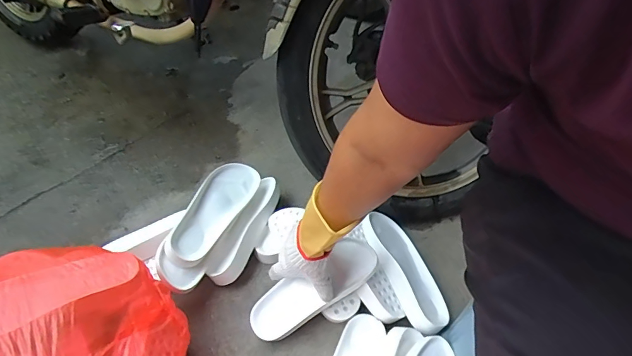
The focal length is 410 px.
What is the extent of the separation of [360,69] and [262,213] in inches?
14.05

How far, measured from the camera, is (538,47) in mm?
174

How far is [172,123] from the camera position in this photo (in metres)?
1.094

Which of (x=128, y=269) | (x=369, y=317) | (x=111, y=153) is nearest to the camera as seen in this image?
(x=128, y=269)

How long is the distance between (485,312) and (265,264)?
56.9 cm

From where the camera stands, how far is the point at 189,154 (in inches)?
40.46

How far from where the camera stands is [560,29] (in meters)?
0.163

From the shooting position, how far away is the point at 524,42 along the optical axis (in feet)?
0.580

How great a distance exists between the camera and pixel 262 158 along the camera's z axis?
1.004 meters

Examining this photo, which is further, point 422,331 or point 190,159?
point 190,159

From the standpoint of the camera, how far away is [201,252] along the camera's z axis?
2.399 feet

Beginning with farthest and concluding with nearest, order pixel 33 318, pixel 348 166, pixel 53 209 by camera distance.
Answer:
pixel 53 209
pixel 33 318
pixel 348 166

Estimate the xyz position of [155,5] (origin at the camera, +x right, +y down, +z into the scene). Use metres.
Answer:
(-0.363, -0.387, 0.915)

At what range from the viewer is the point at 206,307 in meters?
0.755

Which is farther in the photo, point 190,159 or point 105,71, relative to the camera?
point 105,71

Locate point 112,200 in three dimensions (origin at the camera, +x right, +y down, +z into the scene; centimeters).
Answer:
(-46.8, 5.2, 93.6)

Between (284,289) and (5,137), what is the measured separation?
90.5 centimetres

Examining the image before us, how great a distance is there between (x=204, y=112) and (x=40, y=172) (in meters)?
0.421

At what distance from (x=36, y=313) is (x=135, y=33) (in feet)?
2.129

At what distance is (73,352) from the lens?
0.581 metres

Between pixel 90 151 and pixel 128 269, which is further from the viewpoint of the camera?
pixel 90 151

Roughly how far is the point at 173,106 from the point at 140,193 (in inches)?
11.94

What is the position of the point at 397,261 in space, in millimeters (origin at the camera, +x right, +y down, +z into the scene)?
(154, 157, 765)
